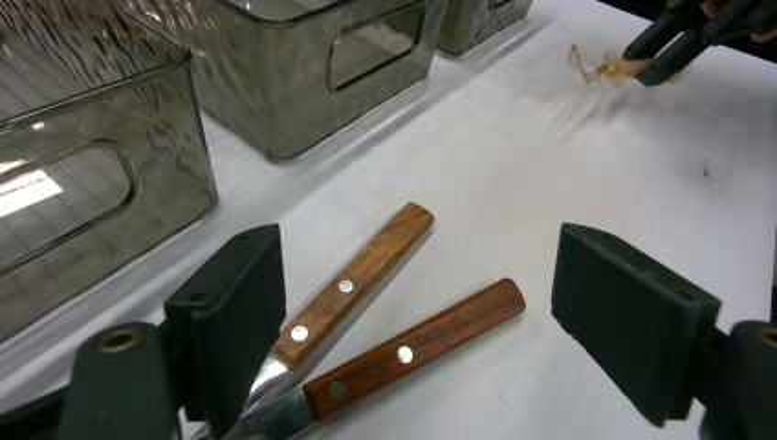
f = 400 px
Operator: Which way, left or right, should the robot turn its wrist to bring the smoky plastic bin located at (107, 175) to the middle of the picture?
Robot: left
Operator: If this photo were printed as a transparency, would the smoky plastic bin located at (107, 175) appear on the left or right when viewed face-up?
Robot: left
